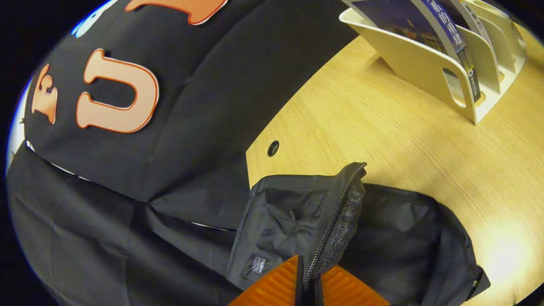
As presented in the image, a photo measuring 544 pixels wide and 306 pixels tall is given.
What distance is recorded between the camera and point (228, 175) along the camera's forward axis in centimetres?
90.1

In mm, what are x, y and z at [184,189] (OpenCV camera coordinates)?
(-439, 188, 888)

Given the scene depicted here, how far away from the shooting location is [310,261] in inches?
4.24

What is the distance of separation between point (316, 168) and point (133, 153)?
71.0 cm

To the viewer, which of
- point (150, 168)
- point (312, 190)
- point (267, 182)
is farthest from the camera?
point (150, 168)

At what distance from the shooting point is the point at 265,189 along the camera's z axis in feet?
1.48

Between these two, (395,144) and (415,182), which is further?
(395,144)

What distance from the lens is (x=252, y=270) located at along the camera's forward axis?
33.1cm

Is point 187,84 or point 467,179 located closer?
point 467,179

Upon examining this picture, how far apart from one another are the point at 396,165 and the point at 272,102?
0.49 m

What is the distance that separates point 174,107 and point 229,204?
60.3 centimetres

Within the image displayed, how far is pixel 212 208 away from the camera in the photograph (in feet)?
3.14

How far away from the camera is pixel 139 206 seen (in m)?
0.82

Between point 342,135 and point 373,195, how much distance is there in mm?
204

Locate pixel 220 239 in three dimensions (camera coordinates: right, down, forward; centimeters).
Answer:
(-26.1, 45.8, 83.2)

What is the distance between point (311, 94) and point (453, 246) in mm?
577

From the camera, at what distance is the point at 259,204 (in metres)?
0.43

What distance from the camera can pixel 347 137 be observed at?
407mm

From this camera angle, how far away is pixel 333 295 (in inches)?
2.82

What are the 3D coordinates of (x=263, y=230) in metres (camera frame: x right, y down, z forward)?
(-0.022, 0.181, 0.381)

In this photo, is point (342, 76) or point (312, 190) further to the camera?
point (342, 76)

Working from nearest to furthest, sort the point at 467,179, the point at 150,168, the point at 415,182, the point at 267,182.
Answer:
1. the point at 467,179
2. the point at 415,182
3. the point at 267,182
4. the point at 150,168

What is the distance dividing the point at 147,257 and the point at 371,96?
104.7cm
